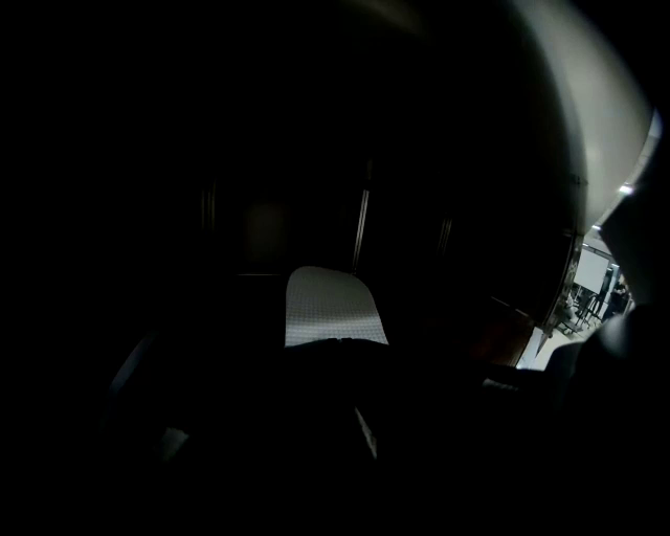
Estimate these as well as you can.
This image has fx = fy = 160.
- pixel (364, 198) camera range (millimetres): 387
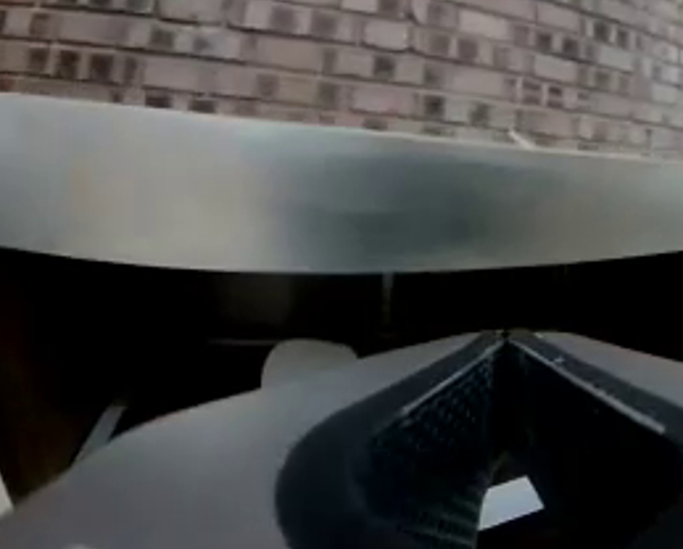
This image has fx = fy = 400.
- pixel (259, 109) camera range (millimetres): 689
